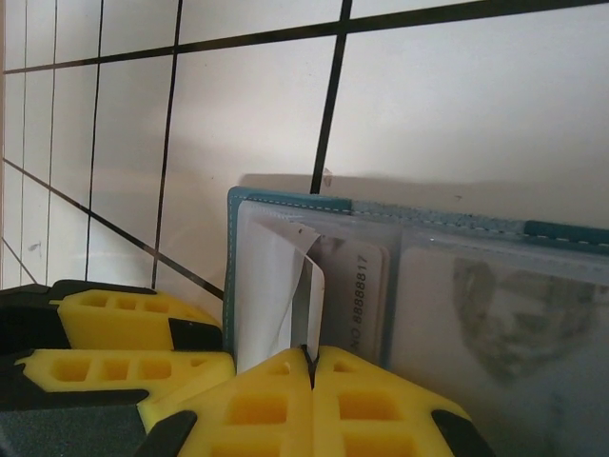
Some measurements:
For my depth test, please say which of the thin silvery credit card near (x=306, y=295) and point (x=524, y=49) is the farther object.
the thin silvery credit card near (x=306, y=295)

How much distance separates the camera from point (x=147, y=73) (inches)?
It's 7.7 inches away.

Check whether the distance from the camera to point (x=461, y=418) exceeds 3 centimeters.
yes

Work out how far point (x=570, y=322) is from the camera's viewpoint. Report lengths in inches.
Maybe 2.9 inches.

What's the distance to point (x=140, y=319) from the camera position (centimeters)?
I'd estimate 14.4 centimeters.

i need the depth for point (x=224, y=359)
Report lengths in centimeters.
Around 13.4 centimeters.

